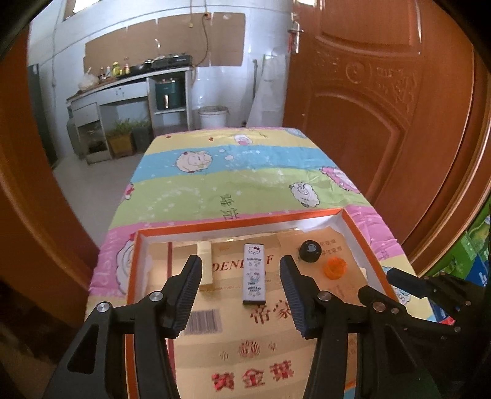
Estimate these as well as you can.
If the orange cap at (335, 269) were knocked straight sideways toward the closer of the photo's left and right edges, which edge would it head for, right or left? right
Suppose I mirror this picture across its vertical axis. Would the orange cap at (335, 269) then appear on the right or left? left
